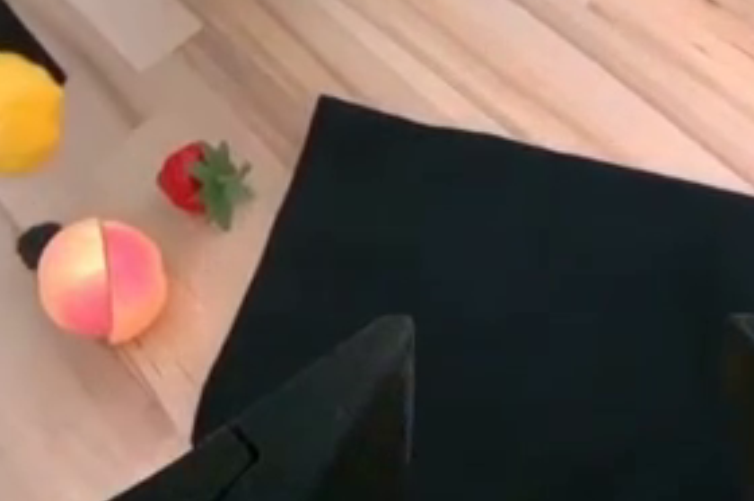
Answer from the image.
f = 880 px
Does the peach-coloured ball measure less than 3.9 inches from side to side?
A: Yes
B: No
-> A: Yes
What's the z-distance of the black cloth from the camera?
A: 15.3 inches
B: 30.8 inches
-> A: 15.3 inches
Can you estimate how far the peach-coloured ball at pixel (103, 265) is from the black cloth at pixel (569, 265)?
A: 14.7 inches
B: 7.7 inches
-> B: 7.7 inches
